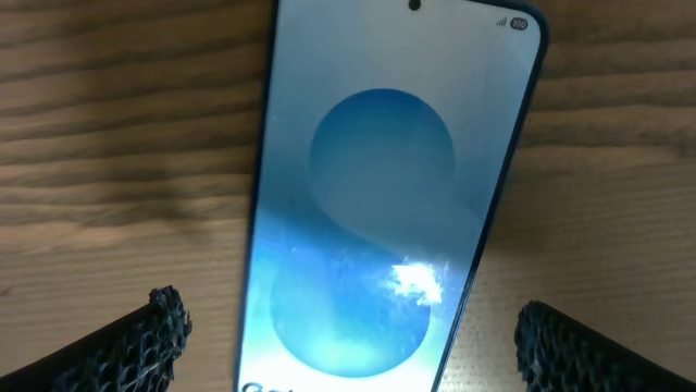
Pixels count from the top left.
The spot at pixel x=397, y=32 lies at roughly 10 cm from the camera.
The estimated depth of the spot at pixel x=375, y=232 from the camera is 12 cm.
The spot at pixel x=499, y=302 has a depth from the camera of 13 cm.
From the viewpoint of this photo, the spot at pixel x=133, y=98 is 11 cm away.
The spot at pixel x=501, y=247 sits 13 cm from the camera.
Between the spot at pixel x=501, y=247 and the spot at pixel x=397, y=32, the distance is 8 cm.
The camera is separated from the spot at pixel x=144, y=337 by 8 cm.
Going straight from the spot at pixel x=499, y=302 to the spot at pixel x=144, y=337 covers 12 cm.
